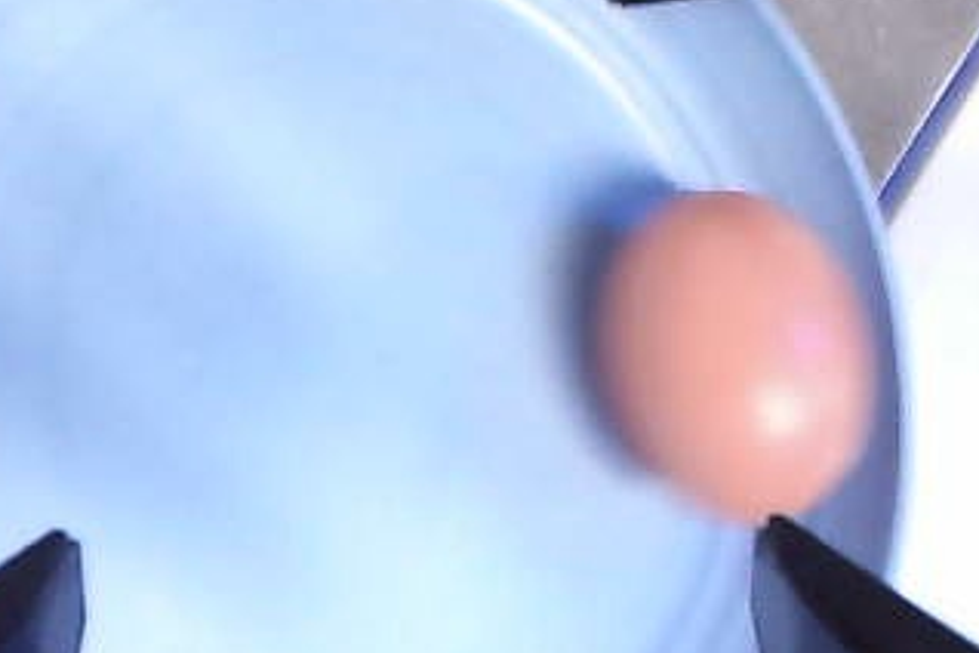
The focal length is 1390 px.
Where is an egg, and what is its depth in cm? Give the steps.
Pixel: (740, 377)
Endpoints: (610, 258), (863, 444)
Apparent size = √((863 − 610)² + (444 − 258)²) = 314 px
True size ≈ 5.4 cm
Distance = focal length × true size ÷ apparent size = 1390 × 5.4 ÷ 314 = 23.9 cm
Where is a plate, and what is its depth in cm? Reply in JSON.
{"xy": [198, 164], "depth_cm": 24.5}
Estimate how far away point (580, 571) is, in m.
0.26
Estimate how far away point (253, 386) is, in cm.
24.0
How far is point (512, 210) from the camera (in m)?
0.27
